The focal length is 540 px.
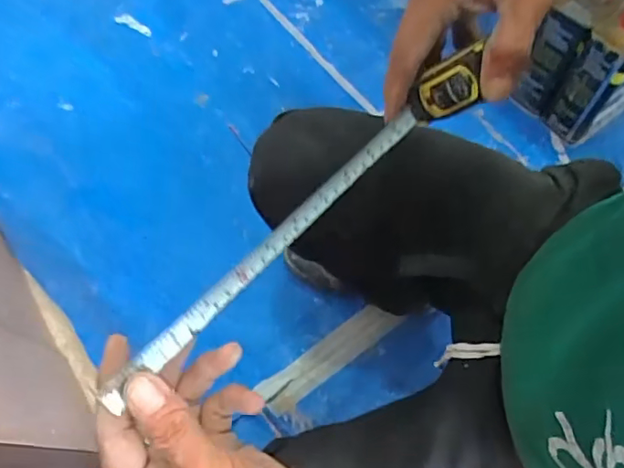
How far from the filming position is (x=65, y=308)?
94.0cm

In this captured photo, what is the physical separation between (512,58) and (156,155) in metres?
0.88

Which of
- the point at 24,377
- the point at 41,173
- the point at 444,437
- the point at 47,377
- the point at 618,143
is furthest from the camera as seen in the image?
the point at 618,143

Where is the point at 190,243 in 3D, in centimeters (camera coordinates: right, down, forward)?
(-22.8, 1.8, 100.3)

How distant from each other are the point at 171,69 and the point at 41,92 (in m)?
0.29

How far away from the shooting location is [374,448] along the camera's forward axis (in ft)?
1.84

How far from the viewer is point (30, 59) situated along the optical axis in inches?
47.02

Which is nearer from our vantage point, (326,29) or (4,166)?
(4,166)

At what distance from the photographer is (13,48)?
4.000 feet

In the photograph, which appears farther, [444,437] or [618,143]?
[618,143]

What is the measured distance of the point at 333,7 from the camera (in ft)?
4.25

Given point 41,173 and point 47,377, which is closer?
point 47,377

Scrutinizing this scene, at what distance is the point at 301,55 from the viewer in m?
1.21

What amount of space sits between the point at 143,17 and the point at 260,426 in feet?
3.20

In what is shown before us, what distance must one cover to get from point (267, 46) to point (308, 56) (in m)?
0.10

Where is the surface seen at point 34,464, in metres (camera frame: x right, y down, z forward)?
(-0.314, 0.261, 0.605)

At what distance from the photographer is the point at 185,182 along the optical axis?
105.6cm

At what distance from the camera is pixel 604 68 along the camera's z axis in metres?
0.94

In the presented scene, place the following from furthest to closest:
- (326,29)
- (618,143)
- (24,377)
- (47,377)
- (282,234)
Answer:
(326,29) > (618,143) > (47,377) > (24,377) > (282,234)

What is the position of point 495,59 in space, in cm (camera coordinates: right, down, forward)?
(11.1, -10.5, 32.7)

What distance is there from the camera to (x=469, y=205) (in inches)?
21.55

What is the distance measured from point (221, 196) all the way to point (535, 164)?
2.088 feet

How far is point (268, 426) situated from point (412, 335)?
10.95 inches
